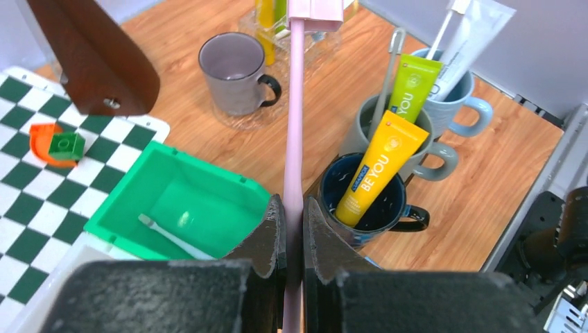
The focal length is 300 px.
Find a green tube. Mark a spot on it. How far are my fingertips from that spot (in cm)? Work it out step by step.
Where the fingertips would meet: pixel (296, 204), depth ≈ 14.9 cm
Green tube: pixel (417, 72), depth ≈ 33.6 cm
Ahead = object depth - fingertip depth = 33.6 - 14.9 = 18.7 cm
Right of the fingertips ≈ 13.5 cm
Down from the fingertips ≈ -12.6 cm
Straight-line distance = sqrt(ahead^2 + right^2 + down^2) = sqrt(18.7^2 + 13.5^2 + (-12.6)^2) = 26.3 cm
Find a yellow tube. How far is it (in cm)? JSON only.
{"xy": [399, 137], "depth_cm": 29.3}
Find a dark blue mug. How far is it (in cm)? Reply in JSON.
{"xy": [388, 208], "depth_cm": 32.4}
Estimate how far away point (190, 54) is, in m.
0.521
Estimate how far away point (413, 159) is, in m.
0.328
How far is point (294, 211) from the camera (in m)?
0.119
